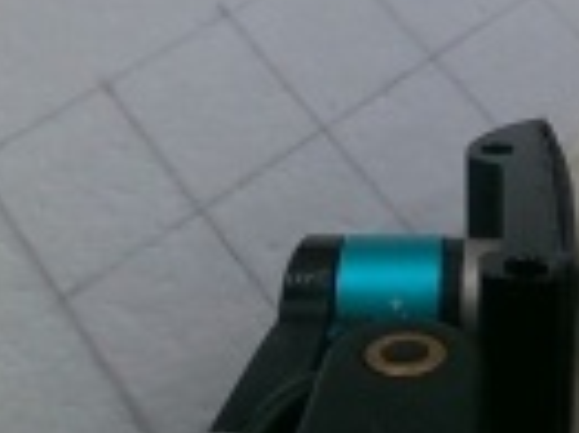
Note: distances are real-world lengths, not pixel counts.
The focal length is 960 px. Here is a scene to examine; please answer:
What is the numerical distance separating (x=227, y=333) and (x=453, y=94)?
0.05 metres

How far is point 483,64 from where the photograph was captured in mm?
137

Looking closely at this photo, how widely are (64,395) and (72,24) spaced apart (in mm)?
54

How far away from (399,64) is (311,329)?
0.06 meters

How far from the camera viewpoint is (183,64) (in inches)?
5.55

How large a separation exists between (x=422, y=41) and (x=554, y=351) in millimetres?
73

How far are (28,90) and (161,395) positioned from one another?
0.157 feet

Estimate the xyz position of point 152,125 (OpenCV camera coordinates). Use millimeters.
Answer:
(-18, -13, 137)

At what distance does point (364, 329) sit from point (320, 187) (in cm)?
5.8

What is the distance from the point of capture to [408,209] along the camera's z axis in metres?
0.13

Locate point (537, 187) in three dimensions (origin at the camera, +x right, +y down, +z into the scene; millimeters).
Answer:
(23, -3, 89)

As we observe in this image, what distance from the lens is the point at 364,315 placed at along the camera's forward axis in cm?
8.4

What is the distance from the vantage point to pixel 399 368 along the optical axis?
0.07 meters

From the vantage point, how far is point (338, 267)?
8.6 centimetres

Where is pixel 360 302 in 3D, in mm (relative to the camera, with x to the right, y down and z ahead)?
(6, 7, 84)

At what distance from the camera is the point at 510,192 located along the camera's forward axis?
88 mm

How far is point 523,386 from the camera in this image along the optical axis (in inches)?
3.08

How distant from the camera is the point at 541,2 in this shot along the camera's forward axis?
14.1cm
